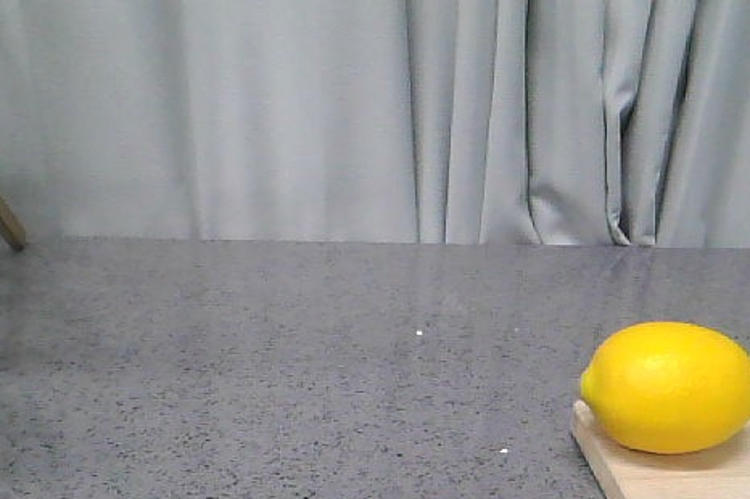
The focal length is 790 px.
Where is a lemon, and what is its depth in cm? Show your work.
Location: (670, 387)
Endpoints: (672, 322), (672, 453)
Size in the image = 453 - 322 = 131 px
True size ~ 6.3 cm
Depth = focal length * true size / size in the image = 790 * 6.3 / 131 = 38.0 cm
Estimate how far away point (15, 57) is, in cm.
62.2
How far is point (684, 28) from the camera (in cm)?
67.5
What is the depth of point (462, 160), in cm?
71.3
